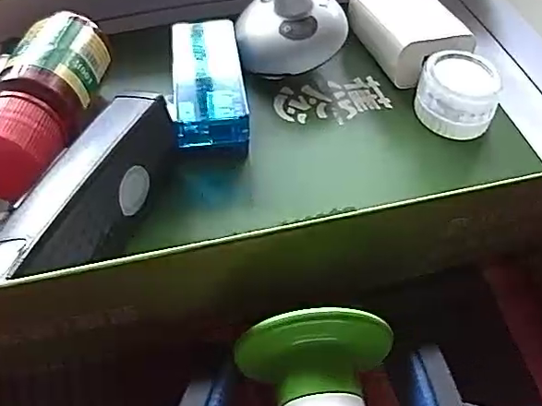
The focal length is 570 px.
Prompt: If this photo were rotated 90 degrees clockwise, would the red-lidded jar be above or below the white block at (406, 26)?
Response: above

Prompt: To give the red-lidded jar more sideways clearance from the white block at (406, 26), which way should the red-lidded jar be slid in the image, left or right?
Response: left

